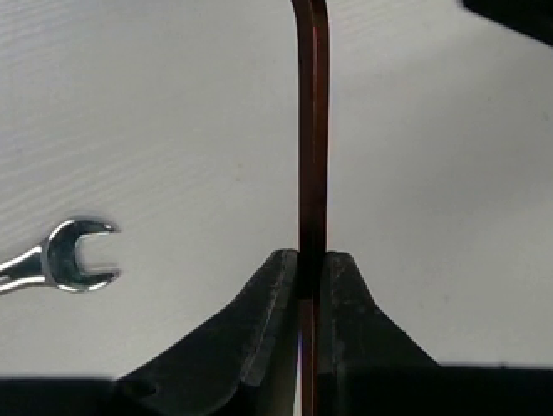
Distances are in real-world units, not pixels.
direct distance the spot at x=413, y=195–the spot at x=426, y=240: 3 centimeters.
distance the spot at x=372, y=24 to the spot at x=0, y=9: 19 centimeters.
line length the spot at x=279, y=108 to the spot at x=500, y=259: 17 centimeters.
